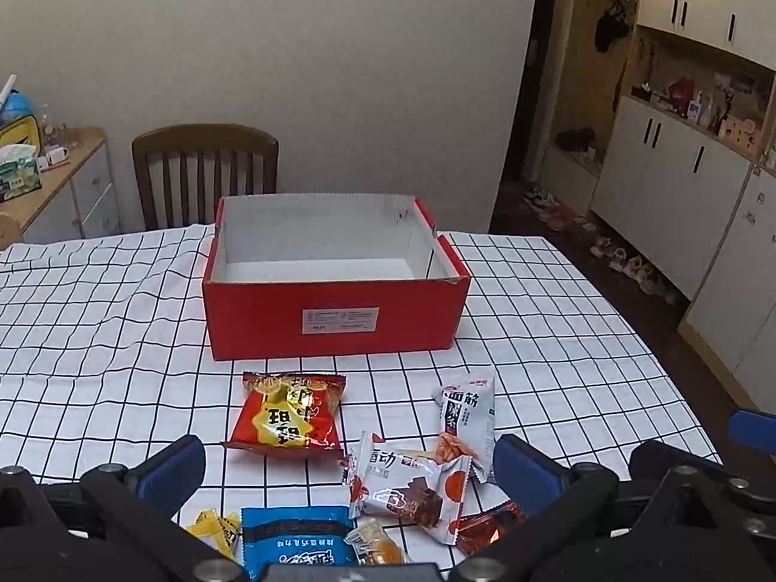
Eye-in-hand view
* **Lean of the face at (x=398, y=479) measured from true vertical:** 64°
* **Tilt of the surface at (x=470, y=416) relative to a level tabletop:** 28°
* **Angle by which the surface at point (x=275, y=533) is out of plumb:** 74°
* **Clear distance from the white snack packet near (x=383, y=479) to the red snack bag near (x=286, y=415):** 1 centimeter
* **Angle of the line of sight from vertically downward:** 54°
